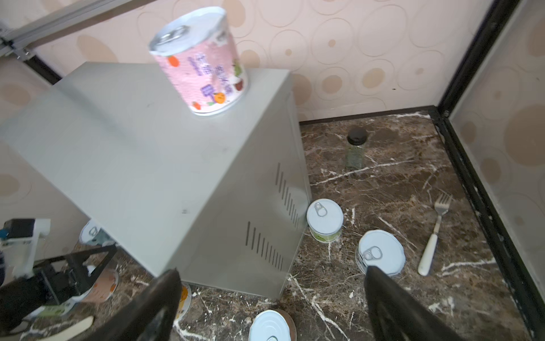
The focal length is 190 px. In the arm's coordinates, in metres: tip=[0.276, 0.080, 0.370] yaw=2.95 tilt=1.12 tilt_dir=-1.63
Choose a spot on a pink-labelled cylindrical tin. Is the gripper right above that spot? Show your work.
Pink-labelled cylindrical tin: at (203, 63)
Where the gripper would land: (320, 307)
Offset right in the image ≈ -0.047 m
Offset up in the image ≈ 0.148 m
Image right, in the arm's axes = (cos(yaw), sin(yaw)) = (cos(2.95), sin(2.95)) = (-0.982, 0.190)
Image up, in the arm's axes = (-sin(yaw), cos(yaw)) = (-0.190, -0.982)
Move = offset right * image right + offset up * image up = -0.047 * (-0.982, 0.190) + 0.148 * (-0.190, -0.982) = (0.018, -0.154) m
New position = tip + move = (0.276, 0.080) + (0.018, -0.154) = (0.294, -0.074) m
Length of the move = sqrt(0.018^2 + (-0.154)^2) = 0.155 m
Lined up (within 0.02 m)? 0.155 >= 0.02, so no
